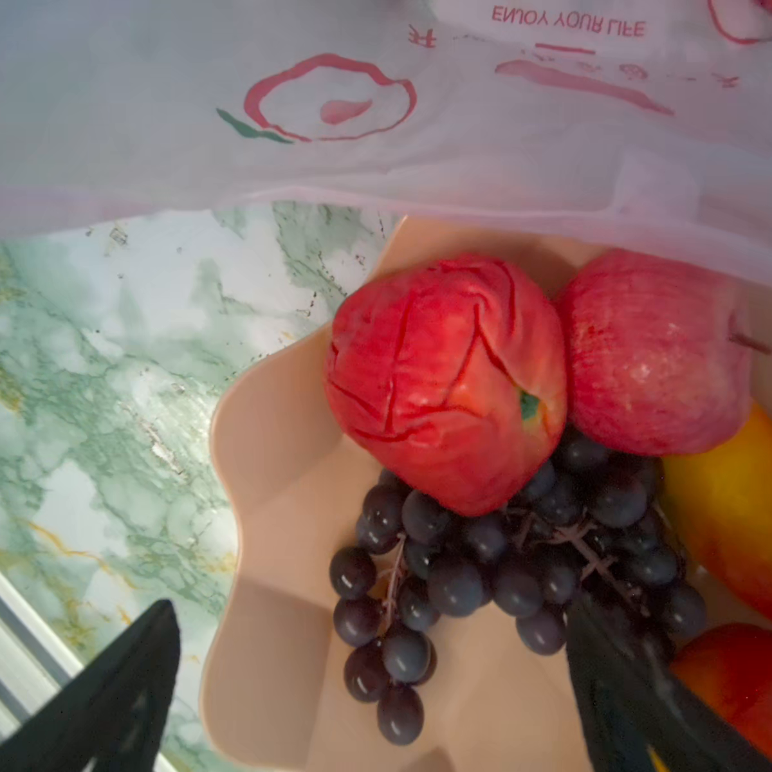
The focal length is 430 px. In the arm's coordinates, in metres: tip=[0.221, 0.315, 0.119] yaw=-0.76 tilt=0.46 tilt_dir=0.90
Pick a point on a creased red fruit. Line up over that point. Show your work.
Creased red fruit: pixel (445, 384)
Spot straight below the gripper: (372, 523)
Error right in the picture ~ 0.018 m
Error up in the picture ~ 0.048 m
Picture right, in the arm's axes = (cos(yaw), sin(yaw)) = (cos(-0.76), sin(-0.76)) = (0.725, -0.689)
Picture up, in the arm's axes = (-sin(yaw), cos(yaw)) = (0.689, 0.725)
Move = error right * picture right + error up * picture up = 0.018 * (0.725, -0.689) + 0.048 * (0.689, 0.725) = (0.046, 0.022) m
New position = tip + move = (0.221, 0.315) + (0.046, 0.022) = (0.267, 0.337) m
Length of the move = sqrt(0.046**2 + 0.022**2) = 0.051 m
Lined up to begin with (within 0.02 m)? 0.051 >= 0.02, so no
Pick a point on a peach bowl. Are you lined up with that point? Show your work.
Peach bowl: pixel (282, 716)
Spot straight below the gripper: (372, 523)
Error right in the picture ~ -0.033 m
Error up in the picture ~ -0.064 m
Picture right, in the arm's axes = (cos(yaw), sin(yaw)) = (cos(-0.76), sin(-0.76)) = (0.725, -0.689)
Picture up, in the arm's axes = (-sin(yaw), cos(yaw)) = (0.689, 0.725)
Move = error right * picture right + error up * picture up = -0.033 * (0.725, -0.689) + (-0.064) * (0.689, 0.725) = (-0.068, -0.024) m
New position = tip + move = (0.221, 0.315) + (-0.068, -0.024) = (0.153, 0.291) m
Length of the move = sqrt((-0.068)**2 + (-0.024)**2) = 0.072 m
Lined up (within 0.02 m)? 0.072 >= 0.02, so no
